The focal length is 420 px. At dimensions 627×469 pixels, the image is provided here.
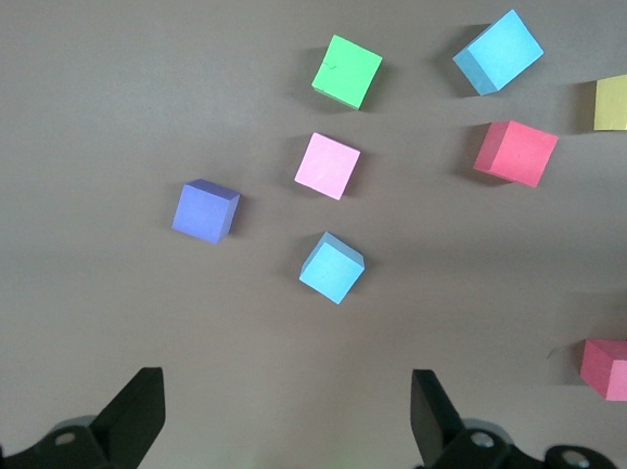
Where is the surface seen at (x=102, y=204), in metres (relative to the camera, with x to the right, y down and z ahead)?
(-0.294, -0.042, 0.583)

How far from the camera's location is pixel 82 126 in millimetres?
559

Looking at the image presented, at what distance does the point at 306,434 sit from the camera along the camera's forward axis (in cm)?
65.4

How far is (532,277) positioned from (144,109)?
0.570 m

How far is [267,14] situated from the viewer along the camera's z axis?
1.694 feet

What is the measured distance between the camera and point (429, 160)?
548 millimetres

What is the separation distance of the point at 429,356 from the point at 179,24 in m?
0.563

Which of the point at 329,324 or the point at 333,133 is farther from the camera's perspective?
the point at 329,324

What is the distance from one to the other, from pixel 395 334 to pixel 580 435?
0.331 meters

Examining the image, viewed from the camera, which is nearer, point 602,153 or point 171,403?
point 602,153

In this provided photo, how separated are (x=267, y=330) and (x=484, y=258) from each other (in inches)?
12.72

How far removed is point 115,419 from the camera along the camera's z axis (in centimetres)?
11.5

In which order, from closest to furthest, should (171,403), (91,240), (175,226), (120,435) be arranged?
1. (120,435)
2. (175,226)
3. (91,240)
4. (171,403)

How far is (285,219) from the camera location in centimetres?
57.5

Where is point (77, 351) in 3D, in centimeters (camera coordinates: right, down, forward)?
(-36.1, 18.0, 63.9)

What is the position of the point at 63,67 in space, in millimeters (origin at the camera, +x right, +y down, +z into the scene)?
(-325, -217, 542)

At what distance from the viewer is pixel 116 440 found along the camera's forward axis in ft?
0.384

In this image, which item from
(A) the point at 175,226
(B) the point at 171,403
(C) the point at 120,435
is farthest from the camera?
(B) the point at 171,403

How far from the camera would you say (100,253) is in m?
0.600

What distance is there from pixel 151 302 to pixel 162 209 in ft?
0.464

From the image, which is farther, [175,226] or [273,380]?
[273,380]

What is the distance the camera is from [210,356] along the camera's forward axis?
63.0cm

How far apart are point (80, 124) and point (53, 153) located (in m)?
0.058
